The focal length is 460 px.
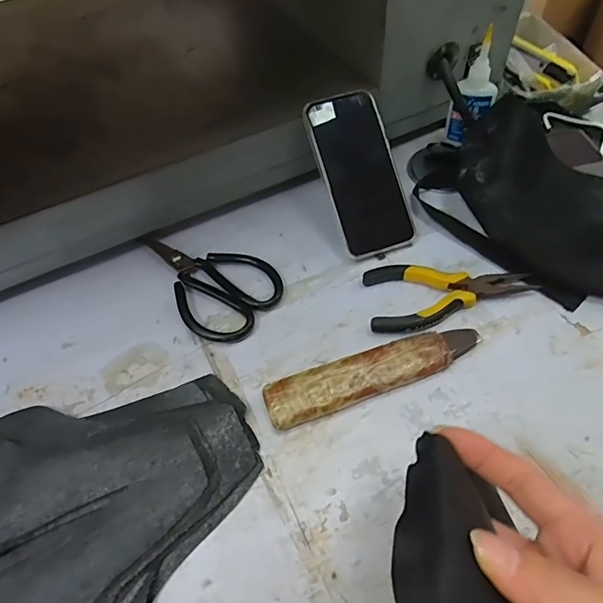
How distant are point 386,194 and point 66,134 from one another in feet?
1.128

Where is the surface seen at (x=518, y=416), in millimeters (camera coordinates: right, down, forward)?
(171, 91, 362)

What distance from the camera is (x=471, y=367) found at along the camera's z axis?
0.392 meters

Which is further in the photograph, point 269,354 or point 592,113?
point 592,113

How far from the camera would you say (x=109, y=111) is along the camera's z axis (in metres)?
0.507

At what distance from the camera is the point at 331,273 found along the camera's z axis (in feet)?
1.523

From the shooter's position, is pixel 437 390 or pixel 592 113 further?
pixel 592 113

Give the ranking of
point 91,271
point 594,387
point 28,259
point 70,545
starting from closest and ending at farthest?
point 70,545 < point 594,387 < point 28,259 < point 91,271

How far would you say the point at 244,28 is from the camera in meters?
0.608

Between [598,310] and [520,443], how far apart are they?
15.6 cm

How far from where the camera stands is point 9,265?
0.425 m

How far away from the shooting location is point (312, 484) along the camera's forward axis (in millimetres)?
348

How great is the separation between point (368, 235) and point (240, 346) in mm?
175

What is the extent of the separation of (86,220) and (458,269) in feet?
1.207

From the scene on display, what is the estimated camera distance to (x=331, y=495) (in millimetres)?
343

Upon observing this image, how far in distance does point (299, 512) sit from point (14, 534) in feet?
0.667

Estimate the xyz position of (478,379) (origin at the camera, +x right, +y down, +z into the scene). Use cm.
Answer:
(14.9, 6.6, 38.5)

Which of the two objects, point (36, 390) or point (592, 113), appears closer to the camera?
point (36, 390)

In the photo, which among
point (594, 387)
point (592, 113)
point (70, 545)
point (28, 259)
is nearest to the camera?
point (70, 545)

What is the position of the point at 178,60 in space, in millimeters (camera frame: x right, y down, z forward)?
(-151, -296, 562)

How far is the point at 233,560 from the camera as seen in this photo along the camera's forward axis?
321mm

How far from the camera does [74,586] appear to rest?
0.300 m

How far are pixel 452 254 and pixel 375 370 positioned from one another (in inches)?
6.47
